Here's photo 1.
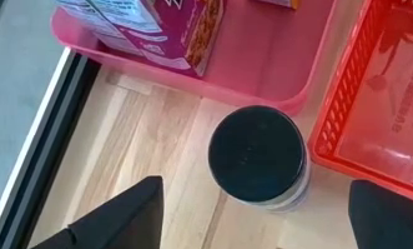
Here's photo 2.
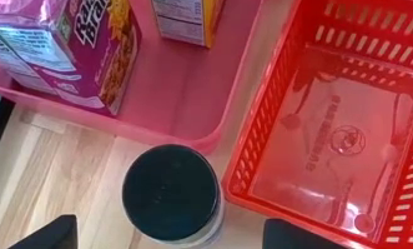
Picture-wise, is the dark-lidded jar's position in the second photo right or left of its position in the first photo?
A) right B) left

B

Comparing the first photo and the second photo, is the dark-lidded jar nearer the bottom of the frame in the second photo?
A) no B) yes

B

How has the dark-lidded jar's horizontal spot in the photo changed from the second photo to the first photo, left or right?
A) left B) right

B

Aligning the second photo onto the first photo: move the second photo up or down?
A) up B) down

A

